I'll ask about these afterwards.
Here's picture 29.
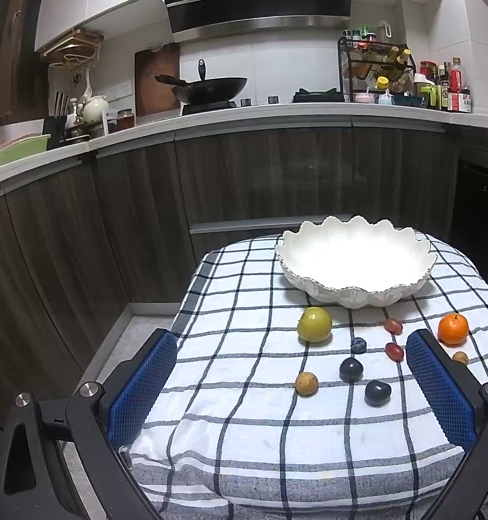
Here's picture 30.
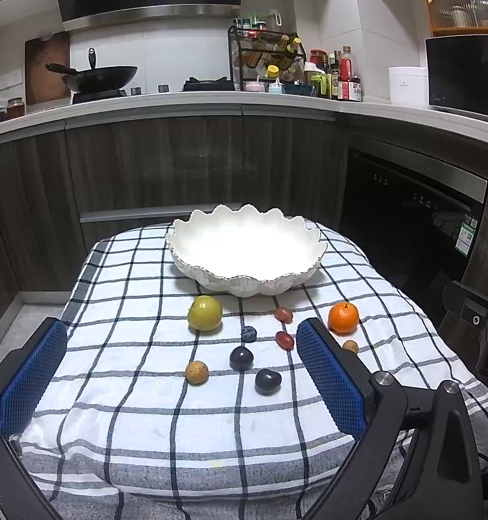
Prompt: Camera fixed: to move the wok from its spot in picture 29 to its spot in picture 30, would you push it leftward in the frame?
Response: yes

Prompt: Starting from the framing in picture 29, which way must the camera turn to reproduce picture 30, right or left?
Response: right

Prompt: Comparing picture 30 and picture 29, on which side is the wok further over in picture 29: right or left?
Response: right

